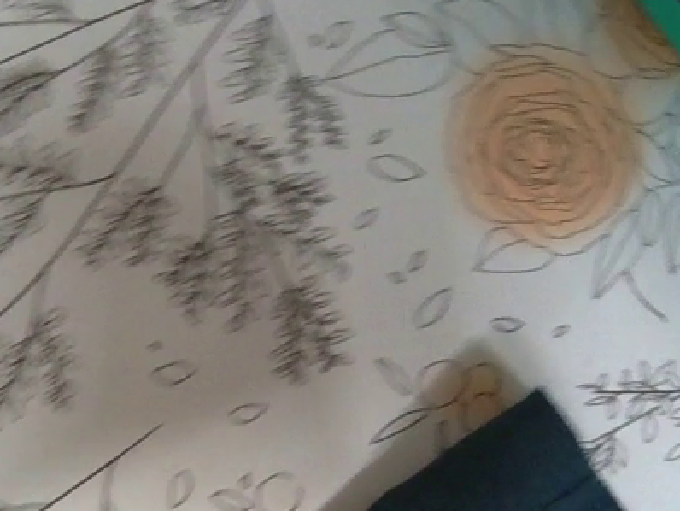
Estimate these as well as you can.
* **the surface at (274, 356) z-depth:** 12.2 cm
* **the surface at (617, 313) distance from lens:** 13.3 cm
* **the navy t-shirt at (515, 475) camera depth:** 12.4 cm
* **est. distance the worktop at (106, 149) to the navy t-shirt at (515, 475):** 9.8 cm
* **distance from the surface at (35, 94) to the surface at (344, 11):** 6.1 cm
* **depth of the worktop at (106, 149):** 12.3 cm
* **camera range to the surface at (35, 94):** 12.3 cm
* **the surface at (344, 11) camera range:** 13.4 cm
